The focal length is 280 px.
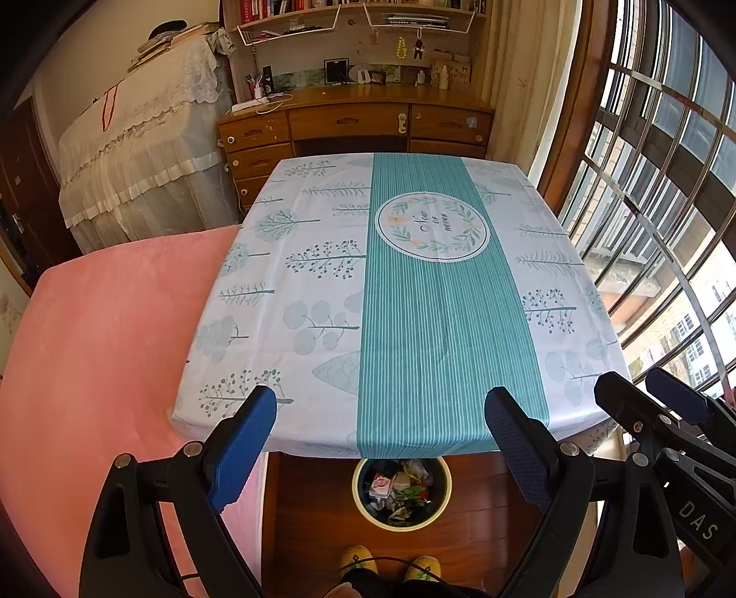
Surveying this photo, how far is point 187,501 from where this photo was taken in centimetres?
5.0

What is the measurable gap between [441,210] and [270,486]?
0.73m

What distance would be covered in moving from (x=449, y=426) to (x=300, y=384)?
0.17 m

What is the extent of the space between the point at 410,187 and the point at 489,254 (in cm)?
22.5

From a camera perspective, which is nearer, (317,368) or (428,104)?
(317,368)

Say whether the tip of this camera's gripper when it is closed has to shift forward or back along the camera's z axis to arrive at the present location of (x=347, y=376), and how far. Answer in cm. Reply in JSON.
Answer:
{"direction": "forward", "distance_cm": 18.1}

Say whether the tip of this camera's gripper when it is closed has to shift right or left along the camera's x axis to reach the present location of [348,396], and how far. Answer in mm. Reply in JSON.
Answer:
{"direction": "left", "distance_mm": 29}

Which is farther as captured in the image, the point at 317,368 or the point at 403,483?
the point at 403,483

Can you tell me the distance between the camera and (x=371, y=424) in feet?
0.92

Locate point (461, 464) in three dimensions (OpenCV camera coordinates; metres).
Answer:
(0.273, 0.472, 0.782)

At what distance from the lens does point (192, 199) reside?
1098 millimetres

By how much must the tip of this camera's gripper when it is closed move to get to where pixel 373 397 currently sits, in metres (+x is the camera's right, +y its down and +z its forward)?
(-0.002, 0.053, 0.167)

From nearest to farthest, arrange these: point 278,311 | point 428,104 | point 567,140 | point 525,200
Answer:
point 278,311, point 525,200, point 567,140, point 428,104

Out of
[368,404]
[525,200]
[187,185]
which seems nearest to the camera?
[368,404]

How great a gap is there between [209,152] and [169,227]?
503 millimetres

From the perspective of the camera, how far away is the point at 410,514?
0.61m

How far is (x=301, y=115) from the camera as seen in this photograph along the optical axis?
89.0 cm

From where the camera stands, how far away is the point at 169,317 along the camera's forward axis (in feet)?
1.72

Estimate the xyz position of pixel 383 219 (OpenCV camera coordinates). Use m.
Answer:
(0.014, -0.169, 0.471)

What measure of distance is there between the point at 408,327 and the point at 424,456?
16.1cm

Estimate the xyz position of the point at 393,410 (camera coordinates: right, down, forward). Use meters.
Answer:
(0.019, 0.100, 0.290)

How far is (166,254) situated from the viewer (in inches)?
25.72

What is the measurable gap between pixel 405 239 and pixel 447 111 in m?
0.81

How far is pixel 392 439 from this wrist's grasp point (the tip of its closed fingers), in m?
0.17

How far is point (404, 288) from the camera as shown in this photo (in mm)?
382

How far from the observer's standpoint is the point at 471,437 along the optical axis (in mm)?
273

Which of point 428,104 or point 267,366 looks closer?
point 267,366
